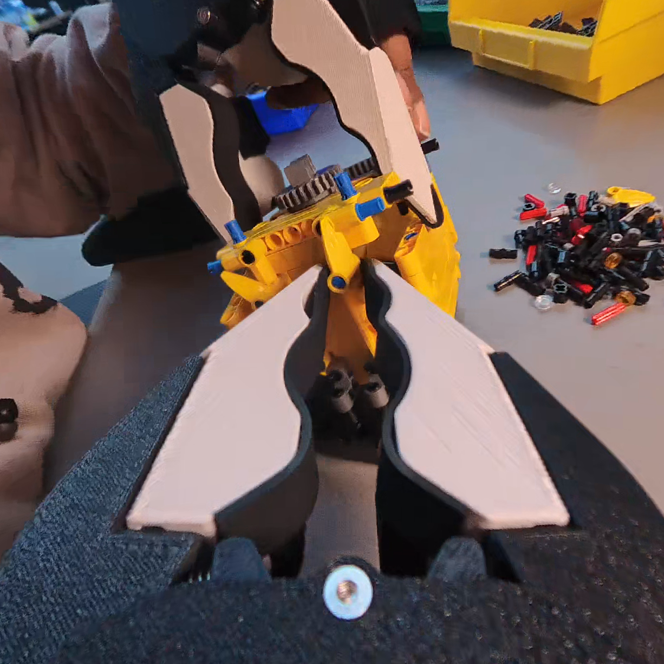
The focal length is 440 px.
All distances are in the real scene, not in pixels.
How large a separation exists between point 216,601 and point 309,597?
11mm

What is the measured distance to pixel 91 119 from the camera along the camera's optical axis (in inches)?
11.87

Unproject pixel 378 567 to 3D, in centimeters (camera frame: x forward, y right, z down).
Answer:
(17.0, 1.9, 8.9)

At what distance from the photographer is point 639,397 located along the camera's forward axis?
0.174m

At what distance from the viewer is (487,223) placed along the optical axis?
0.911 ft

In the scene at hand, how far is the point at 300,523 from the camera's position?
0.079 m

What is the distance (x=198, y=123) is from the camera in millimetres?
182

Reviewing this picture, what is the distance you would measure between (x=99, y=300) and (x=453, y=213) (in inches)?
12.02

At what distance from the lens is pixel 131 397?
0.287m

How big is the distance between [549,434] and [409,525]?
0.095 ft

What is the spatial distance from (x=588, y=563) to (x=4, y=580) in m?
0.077

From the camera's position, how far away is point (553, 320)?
0.213 m

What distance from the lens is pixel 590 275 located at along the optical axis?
0.220m

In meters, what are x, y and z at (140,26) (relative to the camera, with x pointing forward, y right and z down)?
(0.175, -0.077, -0.124)

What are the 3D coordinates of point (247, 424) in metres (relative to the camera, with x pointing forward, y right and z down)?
(0.080, -0.015, 0.016)

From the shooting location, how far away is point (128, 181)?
13.69 inches
